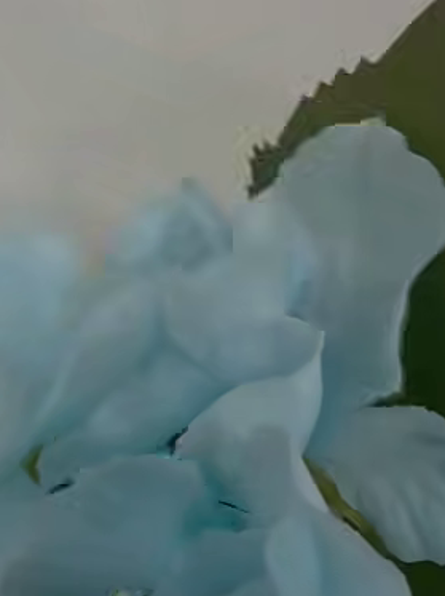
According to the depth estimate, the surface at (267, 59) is 17.0 centimeters from the camera.
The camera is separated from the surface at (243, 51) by 16.7 centimeters.
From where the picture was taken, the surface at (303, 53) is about 17.4 centimeters away.
